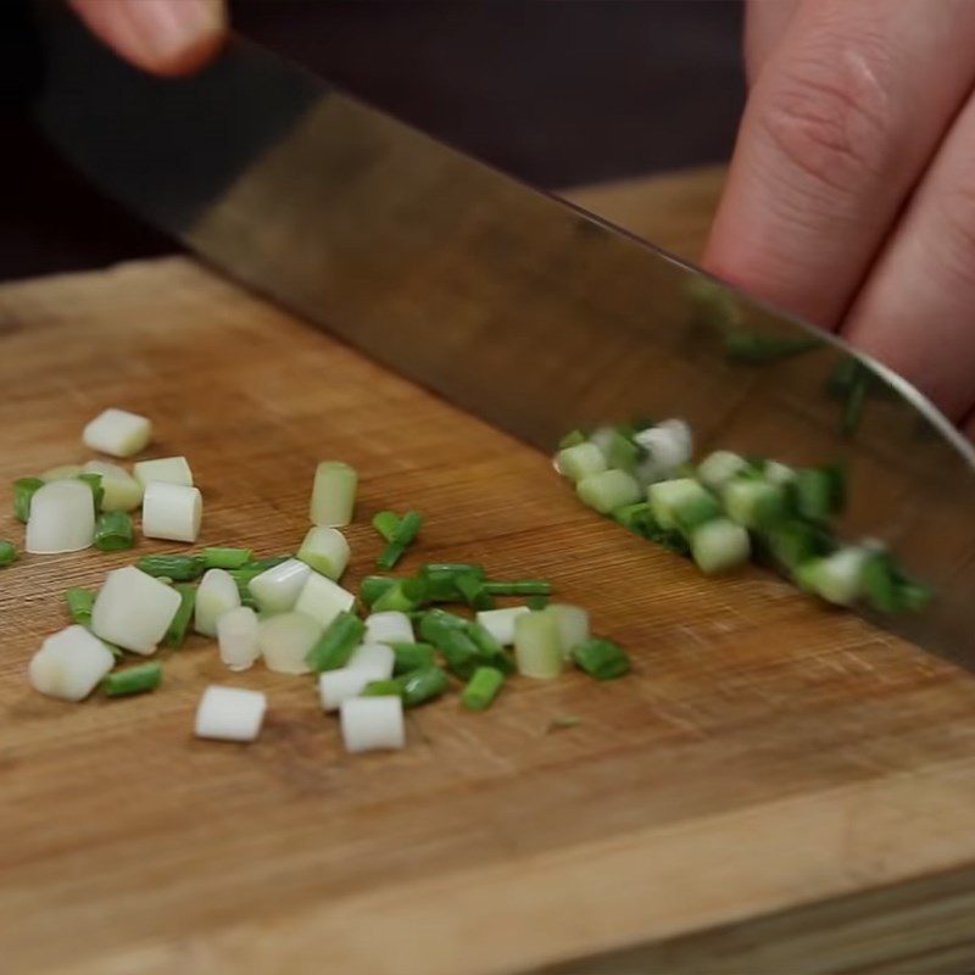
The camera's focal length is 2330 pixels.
**Q: distance between pixel (399, 524) and the white onion piece @ (133, 609), in meters?**
0.043 m.

**What distance is pixel (120, 829) from the camera at, in meters?**
0.286 m.

**does the white onion piece @ (133, 609) exceed 0.2 m in distance from the camera**
Yes.

**distance camera pixel (148, 656)
(in meters)**
0.313 m.

**Estimate the camera's range to pixel (399, 524). (in meters)**
0.336 m.

**What distance is pixel (679, 297) from the camera at, in meters?**
0.339 m.

